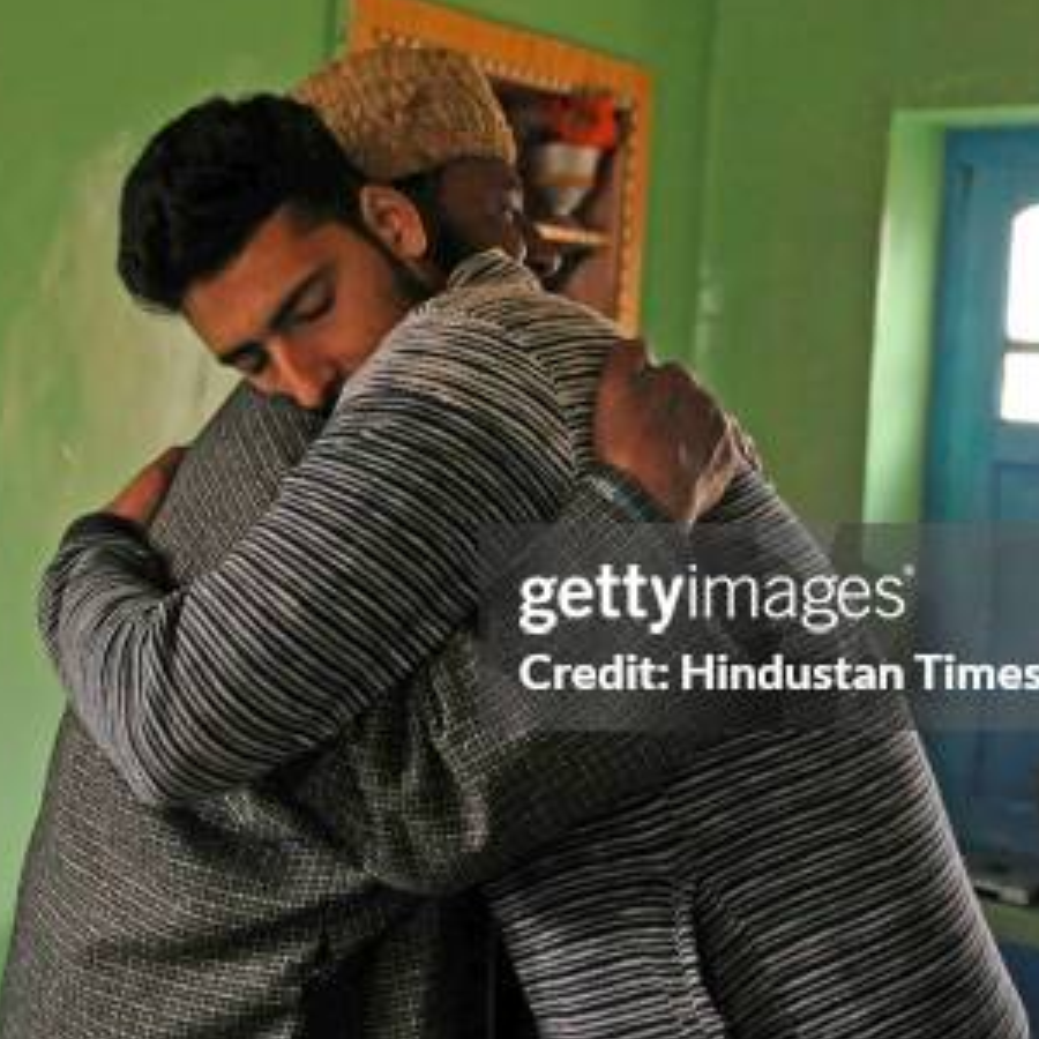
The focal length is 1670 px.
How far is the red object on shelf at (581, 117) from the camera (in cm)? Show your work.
Edges: (550, 120), (620, 120)
Real span ≈ 10.9 cm
Span in pixels = 620 − 550 = 70 px
Depth = focal length × real span ÷ span in pixels = 1670 × 10.9 ÷ 70 = 260.0 cm
